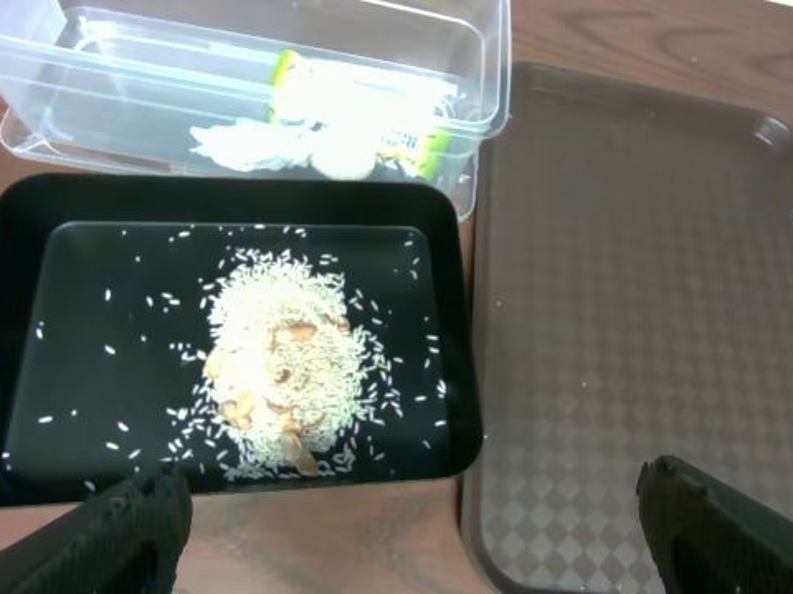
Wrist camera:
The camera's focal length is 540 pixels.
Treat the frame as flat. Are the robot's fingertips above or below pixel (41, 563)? above
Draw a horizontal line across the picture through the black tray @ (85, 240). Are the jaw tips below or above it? below
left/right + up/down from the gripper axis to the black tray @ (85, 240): 8.3 in left, 1.8 in down
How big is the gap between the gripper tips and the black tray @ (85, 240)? 13.1 in
